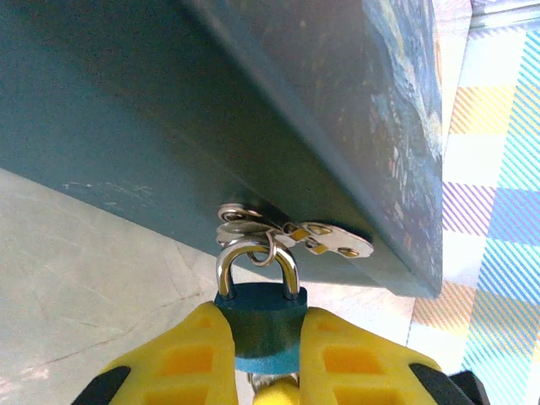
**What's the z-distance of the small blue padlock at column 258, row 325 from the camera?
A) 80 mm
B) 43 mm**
A

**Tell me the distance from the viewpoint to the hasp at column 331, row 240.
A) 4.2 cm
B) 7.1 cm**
B

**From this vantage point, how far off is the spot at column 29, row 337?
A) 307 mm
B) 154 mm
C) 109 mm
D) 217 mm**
C

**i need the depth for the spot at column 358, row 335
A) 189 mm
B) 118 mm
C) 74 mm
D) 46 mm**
C

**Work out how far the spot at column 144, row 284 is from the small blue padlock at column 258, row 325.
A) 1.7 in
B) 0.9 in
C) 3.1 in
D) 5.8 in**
C

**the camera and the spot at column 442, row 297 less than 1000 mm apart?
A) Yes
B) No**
A

